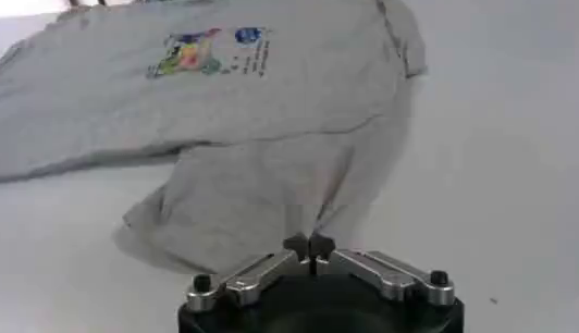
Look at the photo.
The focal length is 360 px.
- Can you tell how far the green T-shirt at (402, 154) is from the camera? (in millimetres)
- This photo doesn't show any green T-shirt.
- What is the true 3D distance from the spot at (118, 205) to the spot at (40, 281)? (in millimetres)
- 73 mm
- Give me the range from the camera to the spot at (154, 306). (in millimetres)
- 230 mm
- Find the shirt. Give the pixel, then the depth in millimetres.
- (274, 91), 378 mm
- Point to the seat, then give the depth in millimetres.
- I don't see any seat in this image.
